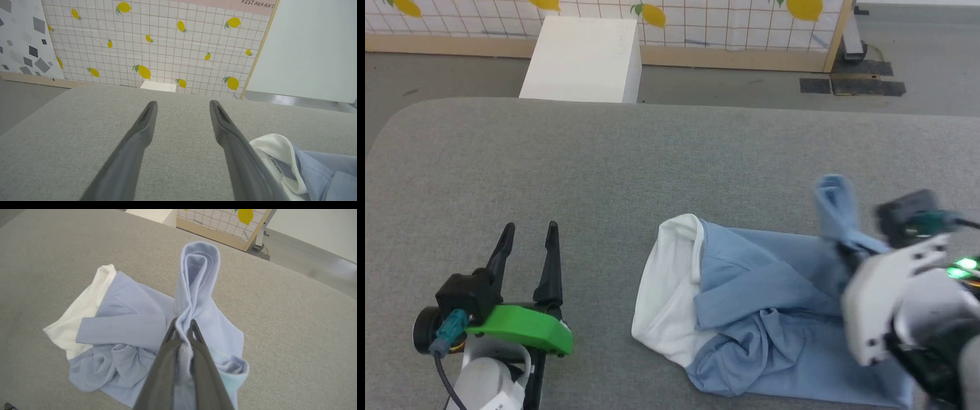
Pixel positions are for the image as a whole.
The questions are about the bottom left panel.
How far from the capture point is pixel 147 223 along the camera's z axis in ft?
1.236

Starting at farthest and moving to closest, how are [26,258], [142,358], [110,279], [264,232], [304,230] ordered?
[264,232] > [304,230] > [26,258] > [110,279] > [142,358]

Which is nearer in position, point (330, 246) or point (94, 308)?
point (94, 308)

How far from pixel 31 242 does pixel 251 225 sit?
0.886 meters

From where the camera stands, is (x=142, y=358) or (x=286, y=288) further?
(x=286, y=288)

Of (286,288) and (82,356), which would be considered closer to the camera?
(82,356)

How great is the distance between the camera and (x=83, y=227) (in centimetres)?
34.7

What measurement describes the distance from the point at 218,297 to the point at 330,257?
108.6cm

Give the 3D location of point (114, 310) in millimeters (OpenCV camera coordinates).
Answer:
(-109, 2, 233)

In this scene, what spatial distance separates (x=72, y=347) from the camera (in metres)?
0.216

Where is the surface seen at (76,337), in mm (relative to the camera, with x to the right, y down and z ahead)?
(-150, 41, 198)

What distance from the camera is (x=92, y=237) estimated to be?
33.3cm

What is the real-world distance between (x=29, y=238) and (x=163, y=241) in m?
0.341

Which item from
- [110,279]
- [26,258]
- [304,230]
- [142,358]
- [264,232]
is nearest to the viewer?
[142,358]

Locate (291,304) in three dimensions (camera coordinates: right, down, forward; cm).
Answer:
(24.6, -1.2, 29.7)

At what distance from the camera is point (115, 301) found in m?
0.236

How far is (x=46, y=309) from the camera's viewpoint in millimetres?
252

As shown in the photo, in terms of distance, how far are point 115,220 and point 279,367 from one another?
0.508 m

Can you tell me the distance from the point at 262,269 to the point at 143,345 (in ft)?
1.086

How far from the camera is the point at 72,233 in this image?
334mm

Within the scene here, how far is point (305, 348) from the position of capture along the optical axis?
25.7 cm

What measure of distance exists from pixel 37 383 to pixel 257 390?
36.1 centimetres

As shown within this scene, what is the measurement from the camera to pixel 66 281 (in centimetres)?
27.7
